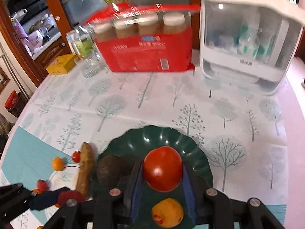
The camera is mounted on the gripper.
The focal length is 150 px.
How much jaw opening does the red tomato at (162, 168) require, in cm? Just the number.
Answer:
3.1
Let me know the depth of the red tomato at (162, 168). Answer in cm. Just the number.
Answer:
10.4
